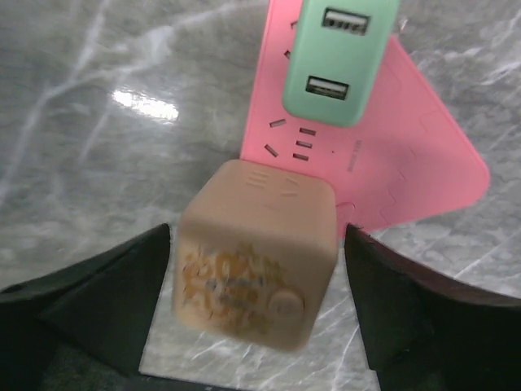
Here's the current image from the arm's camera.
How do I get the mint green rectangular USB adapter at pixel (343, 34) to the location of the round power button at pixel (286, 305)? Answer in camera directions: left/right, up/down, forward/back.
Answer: left: 1 cm, then down: 8 cm, then forward: 3 cm
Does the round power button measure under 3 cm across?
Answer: yes
